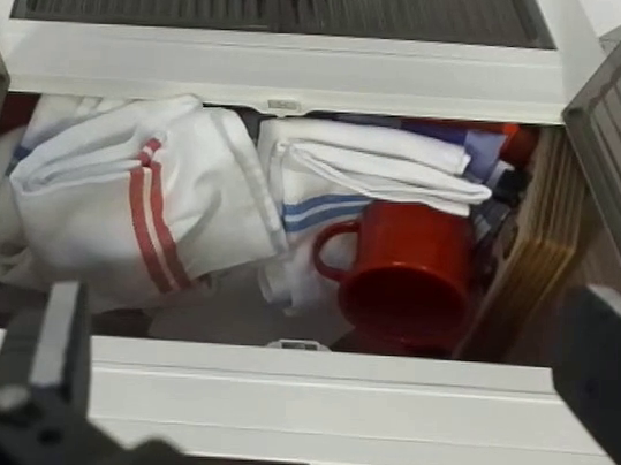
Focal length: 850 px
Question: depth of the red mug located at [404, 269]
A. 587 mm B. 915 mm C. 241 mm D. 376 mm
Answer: A. 587 mm

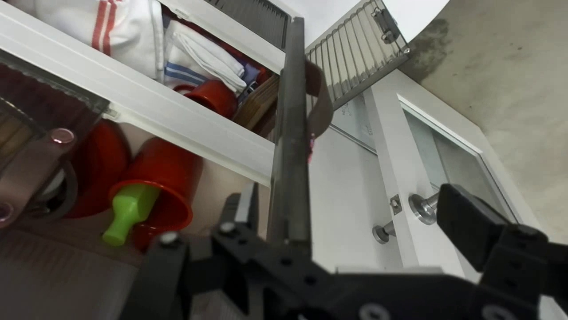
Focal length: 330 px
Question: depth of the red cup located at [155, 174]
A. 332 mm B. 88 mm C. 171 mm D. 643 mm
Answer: A. 332 mm

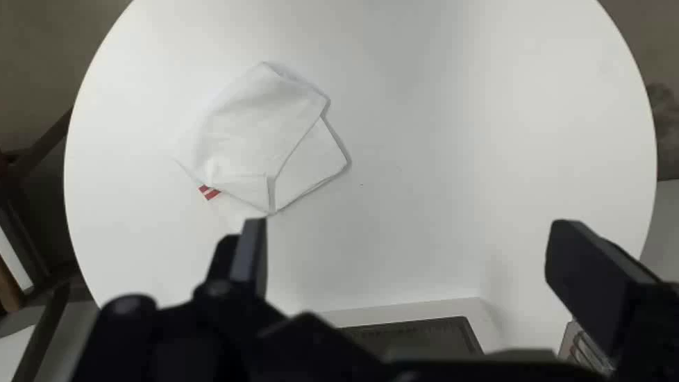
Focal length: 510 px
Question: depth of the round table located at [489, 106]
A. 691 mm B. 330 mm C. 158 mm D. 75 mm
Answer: A. 691 mm

